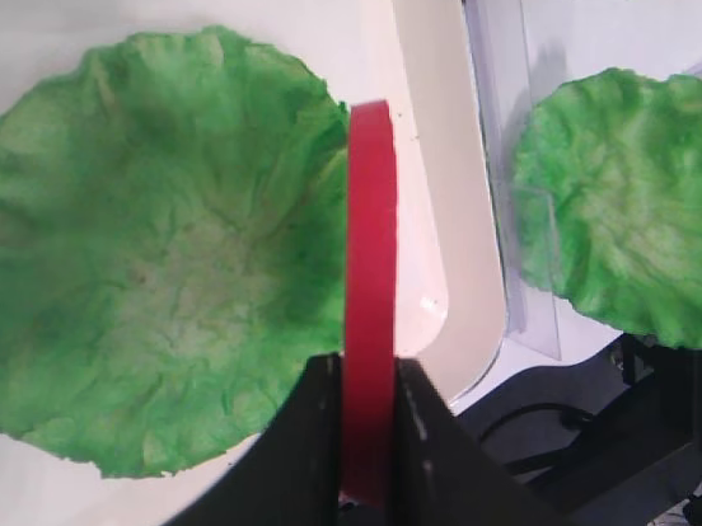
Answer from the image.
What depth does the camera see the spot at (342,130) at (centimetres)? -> Approx. 18.1 centimetres
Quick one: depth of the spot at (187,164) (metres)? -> Approx. 0.162 metres
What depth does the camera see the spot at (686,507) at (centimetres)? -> Approx. 43.2 centimetres
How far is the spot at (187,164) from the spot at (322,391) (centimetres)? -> Approx. 8.6 centimetres
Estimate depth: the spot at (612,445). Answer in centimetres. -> Approx. 43.5 centimetres
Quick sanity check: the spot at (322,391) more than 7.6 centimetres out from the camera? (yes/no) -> Yes
